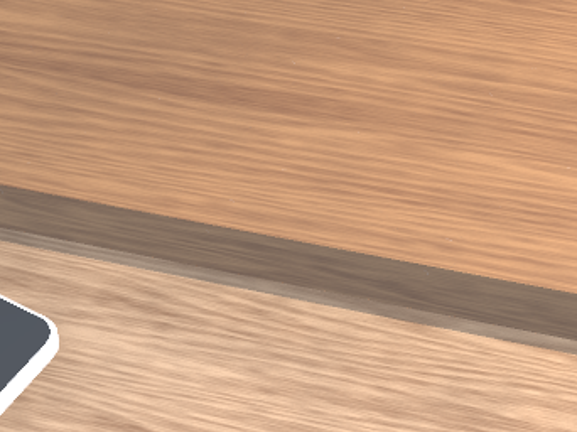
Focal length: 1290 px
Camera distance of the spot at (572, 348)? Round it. Looks like 45 centimetres.
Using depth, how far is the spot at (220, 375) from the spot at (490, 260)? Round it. Close to 17 centimetres.
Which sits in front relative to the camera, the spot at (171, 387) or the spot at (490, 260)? The spot at (490, 260) is closer.
